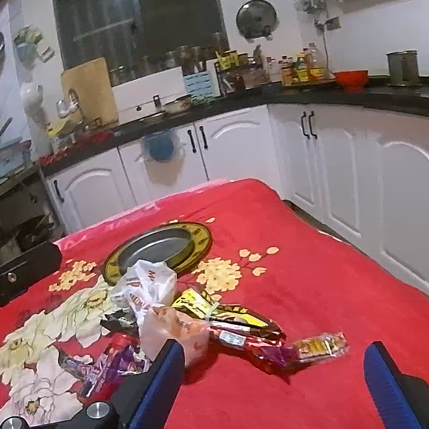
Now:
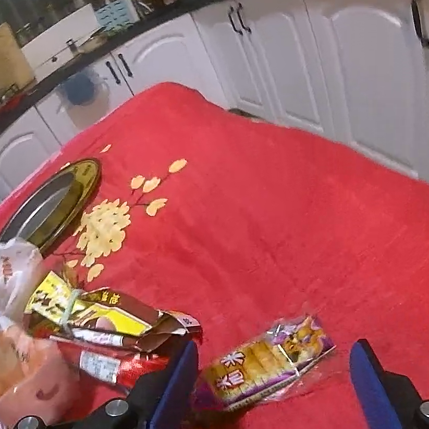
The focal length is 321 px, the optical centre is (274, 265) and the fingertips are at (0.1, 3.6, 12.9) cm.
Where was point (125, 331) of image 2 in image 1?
[254, 324]
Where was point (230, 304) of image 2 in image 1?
[300, 323]
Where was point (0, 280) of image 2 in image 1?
[150, 284]
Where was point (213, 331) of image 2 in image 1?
[290, 334]
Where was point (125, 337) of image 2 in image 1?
[253, 327]
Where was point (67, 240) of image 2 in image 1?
[187, 275]
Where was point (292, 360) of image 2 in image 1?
[330, 349]
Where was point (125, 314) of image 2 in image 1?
[253, 317]
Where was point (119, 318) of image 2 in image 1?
[251, 318]
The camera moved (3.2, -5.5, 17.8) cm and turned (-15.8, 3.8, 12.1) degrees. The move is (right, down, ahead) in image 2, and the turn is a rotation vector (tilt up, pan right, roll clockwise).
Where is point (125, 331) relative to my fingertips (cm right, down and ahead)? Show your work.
Match in image 1: (254, 324)
Lens distortion: too large to triangulate
Depth ≈ 14.2 cm
Right of the camera ≈ -7.3 cm
Down from the camera ≈ 3.2 cm
Offset = (right, down, depth) − fingertips = (-7.3, 3.2, 14.2) − (0.1, 3.6, 12.9) = (-7.4, -0.4, 1.3) cm
Between the fingers? no
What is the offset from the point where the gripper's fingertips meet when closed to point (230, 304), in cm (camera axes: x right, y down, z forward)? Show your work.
Match in image 1: (300, 323)
Lens distortion: small
Without the rotation = (300, 323) rotated by (15.8, -3.8, -12.1) degrees = (281, 230)
Disparity in y = 230 − 304 = -74 px
Pixels from centre = 230 − 265 = -35 px
Depth = (focal length × move down − pixels from centre × move ahead) / disparity = (321 × (-5.5) − (-35) × 17.8) / (-74) = (-1765.5 − (-623)) / (-74) = -1142.5 / (-74) = 15.4 cm
Right of the camera = (x − centre x) × depth / focal length = (230 − 274) × 15.4 / 321 = -2.1 cm
Down from the camera = (y − centre y) × depth / focal length = (304 − 265) × 15.4 / 321 = 1.9 cm
Offset = (right, down, depth) − fingertips = (-2.1, 1.9, 15.4) − (0.1, 3.6, 12.9) = (-2.2, -1.7, 2.5) cm
Between the fingers? no
